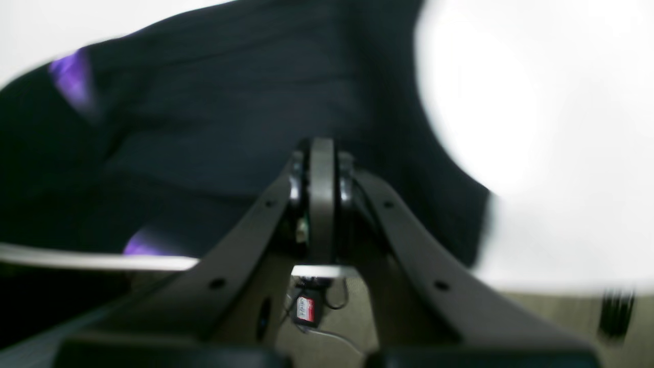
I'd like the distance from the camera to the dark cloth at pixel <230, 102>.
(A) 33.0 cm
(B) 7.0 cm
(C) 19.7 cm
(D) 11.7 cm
C

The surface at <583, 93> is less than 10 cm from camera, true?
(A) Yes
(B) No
B

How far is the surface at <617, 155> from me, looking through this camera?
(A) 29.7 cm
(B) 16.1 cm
B

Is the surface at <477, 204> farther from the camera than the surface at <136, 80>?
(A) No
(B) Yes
A

